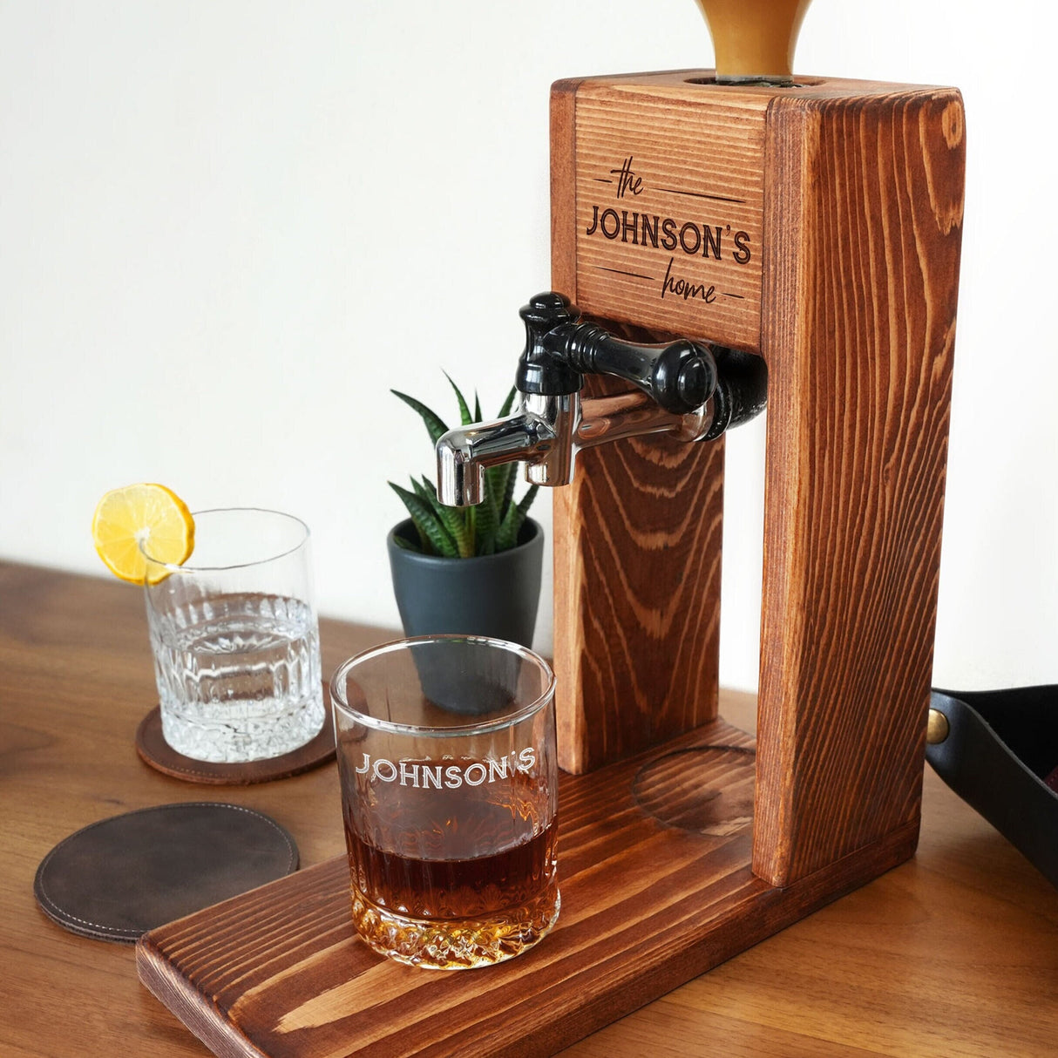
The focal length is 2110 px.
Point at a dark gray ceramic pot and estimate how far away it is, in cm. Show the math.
Location: (469, 613)
Endpoints: (466, 713), (471, 559)
Size in pixels = √((471 − 466)² + (713 − 559)²) = 154 px
Actual size ≈ 6.8 cm
Depth = focal length × actual size / size in pixels = 2110 × 6.8 / 154 = 93.2 cm
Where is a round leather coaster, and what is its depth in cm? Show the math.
Location: (158, 866)
Endpoints: (35, 894), (291, 837)
Size in pixels = √((291 − 35)² + (894 − 837)²) = 262 px
Actual size ≈ 10.4 cm
Depth = focal length × actual size / size in pixels = 2110 × 10.4 / 262 = 83.8 cm
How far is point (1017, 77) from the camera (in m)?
0.847
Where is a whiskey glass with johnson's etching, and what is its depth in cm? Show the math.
Location: (449, 797)
Endpoints: (439, 636), (458, 966)
Size in pixels = √((458 − 439)² + (966 − 636)²) = 331 px
Actual size ≈ 11.5 cm
Depth = focal length × actual size / size in pixels = 2110 × 11.5 / 331 = 73.3 cm
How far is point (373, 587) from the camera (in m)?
1.110
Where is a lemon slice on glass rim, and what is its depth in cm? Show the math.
Location: (142, 529)
Endpoints: (92, 535), (193, 525)
Size in pixels = √((193 − 92)² + (535 − 525)²) = 101 px
Actual size ≈ 4.7 cm
Depth = focal length × actual size / size in pixels = 2110 × 4.7 / 101 = 98.2 cm
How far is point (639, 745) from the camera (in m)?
0.875
